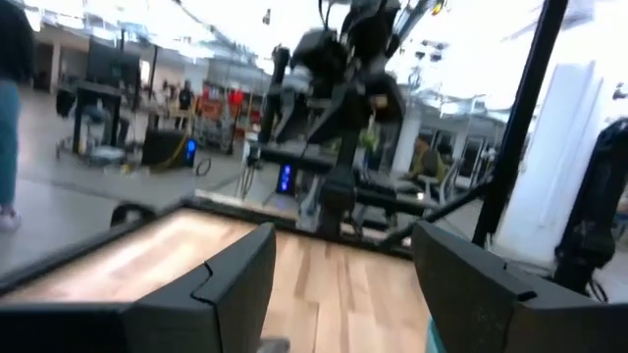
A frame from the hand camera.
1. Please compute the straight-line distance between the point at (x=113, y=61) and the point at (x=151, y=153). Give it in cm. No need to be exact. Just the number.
145
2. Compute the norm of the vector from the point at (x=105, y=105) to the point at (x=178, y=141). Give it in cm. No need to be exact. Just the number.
105
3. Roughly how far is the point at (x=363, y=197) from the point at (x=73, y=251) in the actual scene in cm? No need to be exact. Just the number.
97
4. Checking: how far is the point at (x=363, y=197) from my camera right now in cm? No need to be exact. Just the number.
127
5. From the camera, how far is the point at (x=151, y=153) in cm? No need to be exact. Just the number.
443
